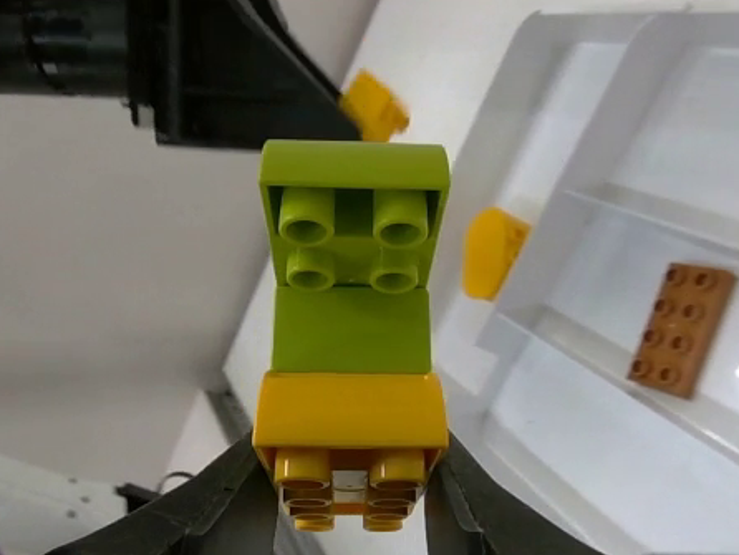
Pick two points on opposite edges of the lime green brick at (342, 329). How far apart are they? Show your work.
Physical span ≈ 3.0 cm
Endpoints: (276, 329), (430, 331)
Apparent span = √((430 − 276)² + (331 − 329)²) = 154 px
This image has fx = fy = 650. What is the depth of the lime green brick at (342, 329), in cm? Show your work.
Depth = focal length × physical span ÷ apparent span = 650 × 3.0 ÷ 154 = 12.7 cm
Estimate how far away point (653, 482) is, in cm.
31.3
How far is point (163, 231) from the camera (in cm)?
75.3
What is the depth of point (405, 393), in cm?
11.2
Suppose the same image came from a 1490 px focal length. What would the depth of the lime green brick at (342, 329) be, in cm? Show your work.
Depth = focal length × physical span ÷ apparent span = 1490 × 3.0 ÷ 154 = 29.0 cm
